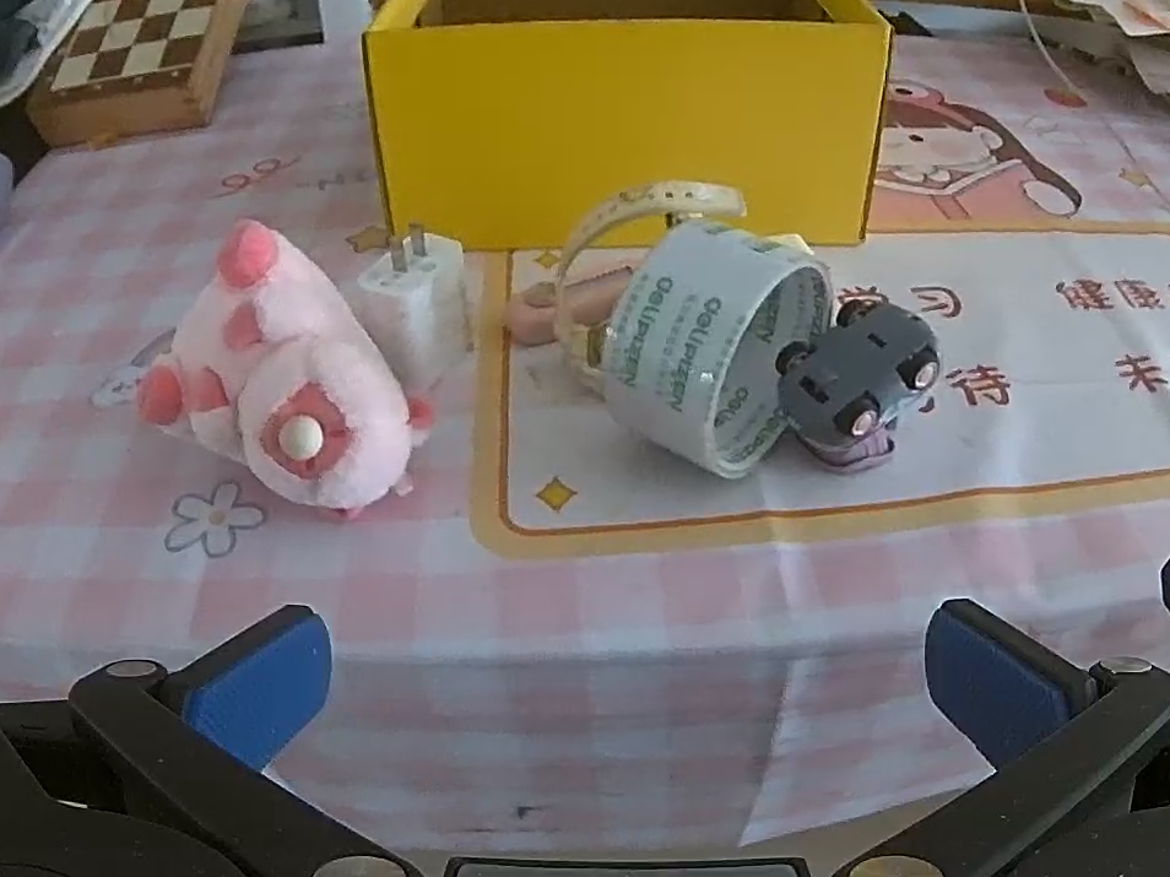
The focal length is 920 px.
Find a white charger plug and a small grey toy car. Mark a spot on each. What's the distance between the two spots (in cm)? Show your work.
White charger plug: at (415, 299), depth ≈ 33.9 cm
Small grey toy car: at (856, 373), depth ≈ 31.4 cm
Difference across the image ≈ 16.3 cm
Depth difference = 33.9 - 31.4 = 2.5 cm
Total distance = √(difference across the image² + depth difference²) = √(16.3² + 2.5²) = 16.5 cm
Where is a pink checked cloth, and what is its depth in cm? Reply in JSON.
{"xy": [16, 428], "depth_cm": 34.5}
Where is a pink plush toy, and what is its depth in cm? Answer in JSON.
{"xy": [298, 379], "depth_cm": 28.0}
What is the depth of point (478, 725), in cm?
28.8
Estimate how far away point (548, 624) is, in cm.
28.0
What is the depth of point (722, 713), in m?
0.29
